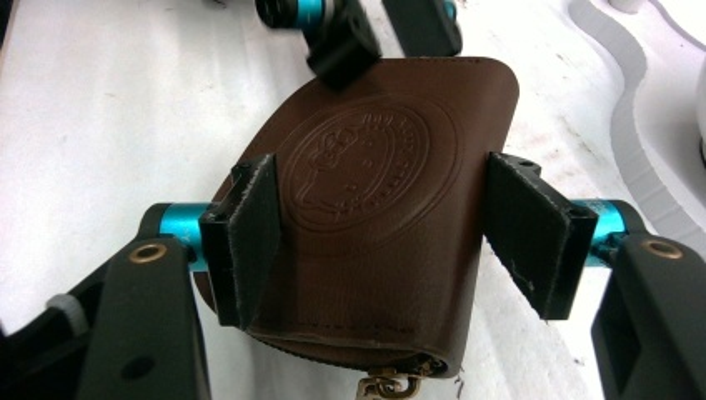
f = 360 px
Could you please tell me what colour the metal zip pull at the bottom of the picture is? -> The zip pull is a brassy gold colour.
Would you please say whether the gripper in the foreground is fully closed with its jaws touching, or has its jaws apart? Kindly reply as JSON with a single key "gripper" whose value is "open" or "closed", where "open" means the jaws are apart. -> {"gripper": "open"}
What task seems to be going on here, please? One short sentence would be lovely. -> Grippers seem to be handling a zipped, leather-like pouch over a white surface.
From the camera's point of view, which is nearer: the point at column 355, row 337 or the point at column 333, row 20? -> The point at column 355, row 337.
